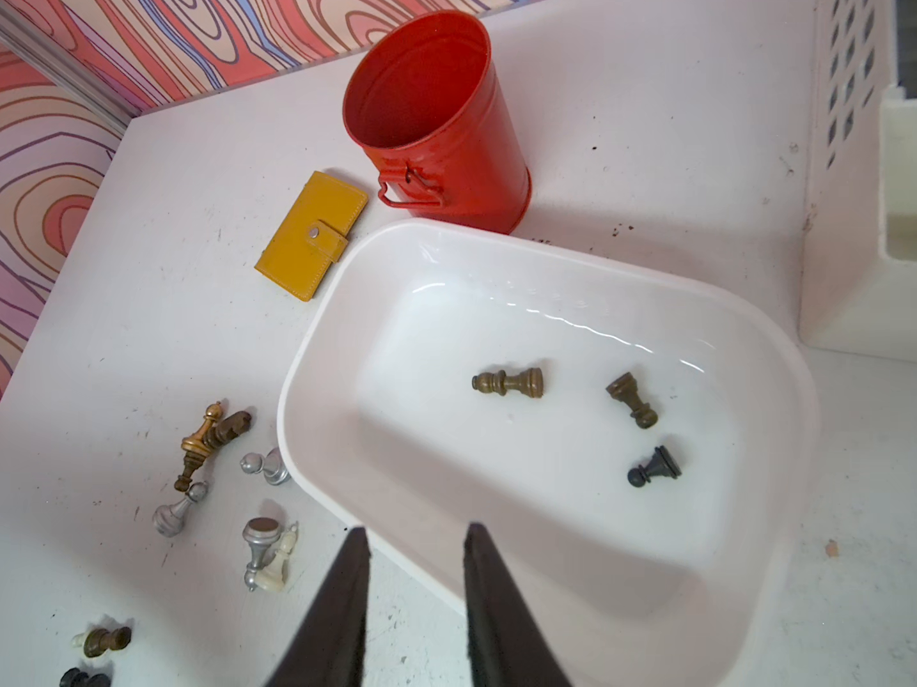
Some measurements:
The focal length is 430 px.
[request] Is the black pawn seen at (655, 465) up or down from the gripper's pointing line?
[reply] down
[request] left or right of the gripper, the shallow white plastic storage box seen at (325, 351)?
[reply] left
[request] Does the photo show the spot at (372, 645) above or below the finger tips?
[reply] below
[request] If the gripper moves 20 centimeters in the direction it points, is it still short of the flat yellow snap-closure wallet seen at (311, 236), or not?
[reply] yes
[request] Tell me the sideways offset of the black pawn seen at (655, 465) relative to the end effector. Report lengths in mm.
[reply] right by 123 millimeters
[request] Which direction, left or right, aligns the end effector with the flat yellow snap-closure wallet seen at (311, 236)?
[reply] left
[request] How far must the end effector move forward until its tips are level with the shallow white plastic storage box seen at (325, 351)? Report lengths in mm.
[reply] 185 millimeters
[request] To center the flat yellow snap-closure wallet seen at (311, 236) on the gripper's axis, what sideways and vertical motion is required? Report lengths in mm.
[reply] left by 100 millimeters, then down by 35 millimeters
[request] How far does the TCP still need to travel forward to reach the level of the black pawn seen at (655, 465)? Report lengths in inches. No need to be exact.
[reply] 4 inches
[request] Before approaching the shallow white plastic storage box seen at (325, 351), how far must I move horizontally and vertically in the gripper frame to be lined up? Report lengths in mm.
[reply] left by 66 millimeters, then down by 71 millimeters
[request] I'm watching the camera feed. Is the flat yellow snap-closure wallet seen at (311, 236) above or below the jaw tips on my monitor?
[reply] above
